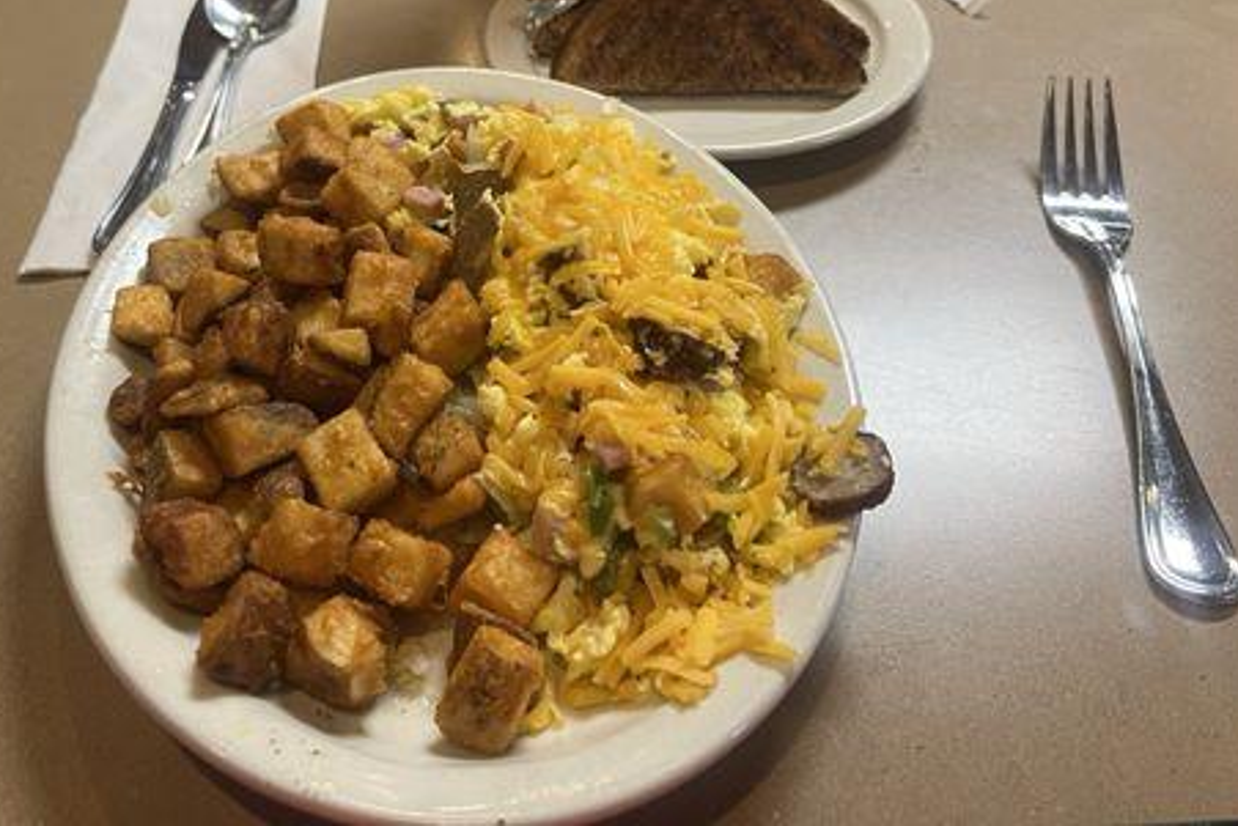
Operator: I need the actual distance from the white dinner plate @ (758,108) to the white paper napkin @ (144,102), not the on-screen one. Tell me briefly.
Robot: Just about 0.235m.
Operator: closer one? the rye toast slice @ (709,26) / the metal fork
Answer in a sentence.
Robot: The metal fork is closest.
